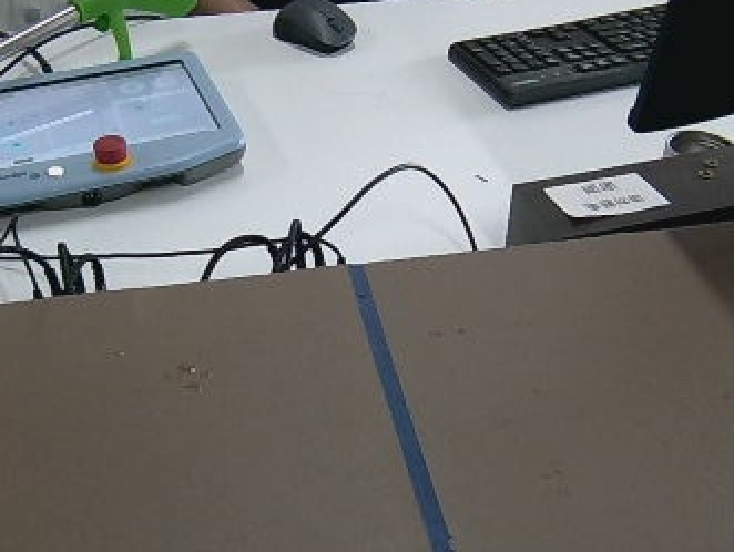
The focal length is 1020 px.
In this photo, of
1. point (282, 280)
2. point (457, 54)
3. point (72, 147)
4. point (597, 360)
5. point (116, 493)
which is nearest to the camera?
point (116, 493)

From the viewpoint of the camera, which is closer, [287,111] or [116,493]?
[116,493]

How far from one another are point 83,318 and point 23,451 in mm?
109

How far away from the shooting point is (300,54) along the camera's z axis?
1.15 metres

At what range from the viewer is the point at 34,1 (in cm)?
237.6

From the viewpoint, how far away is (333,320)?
60.1 cm

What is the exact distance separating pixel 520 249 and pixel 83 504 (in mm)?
320

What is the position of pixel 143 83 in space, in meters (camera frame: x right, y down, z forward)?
(-0.224, -0.193, 1.021)

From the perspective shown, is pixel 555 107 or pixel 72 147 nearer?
pixel 72 147

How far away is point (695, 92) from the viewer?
0.71 m

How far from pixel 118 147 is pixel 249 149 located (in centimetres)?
14.0

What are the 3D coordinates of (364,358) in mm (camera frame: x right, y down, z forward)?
(-1, 46, 575)

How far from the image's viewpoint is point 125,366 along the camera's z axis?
1.852 ft

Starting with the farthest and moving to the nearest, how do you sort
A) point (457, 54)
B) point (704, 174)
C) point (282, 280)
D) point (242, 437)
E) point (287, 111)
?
point (457, 54) → point (287, 111) → point (704, 174) → point (282, 280) → point (242, 437)

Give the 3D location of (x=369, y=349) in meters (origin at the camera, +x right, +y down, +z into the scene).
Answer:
(0.001, 0.042, 0.581)

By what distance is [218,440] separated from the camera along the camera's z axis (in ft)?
1.71

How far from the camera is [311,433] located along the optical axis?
1.724 feet

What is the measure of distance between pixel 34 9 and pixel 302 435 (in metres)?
2.13

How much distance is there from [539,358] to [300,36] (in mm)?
689

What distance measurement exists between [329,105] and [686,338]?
55.0 cm

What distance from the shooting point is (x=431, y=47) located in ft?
3.82

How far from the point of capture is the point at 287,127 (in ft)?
3.32

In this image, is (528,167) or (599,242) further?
(528,167)
